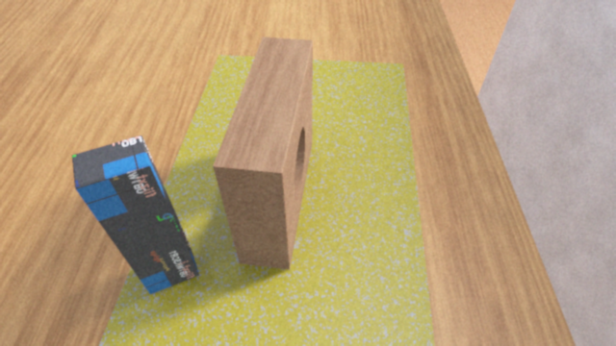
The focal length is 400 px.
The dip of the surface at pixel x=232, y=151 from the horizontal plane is 0°.
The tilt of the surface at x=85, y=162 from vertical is 90°.
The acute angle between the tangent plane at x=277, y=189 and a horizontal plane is 90°.
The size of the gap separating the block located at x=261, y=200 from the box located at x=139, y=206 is 27 millimetres.
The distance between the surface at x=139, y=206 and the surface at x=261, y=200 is 62 millimetres.
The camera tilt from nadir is 41°.
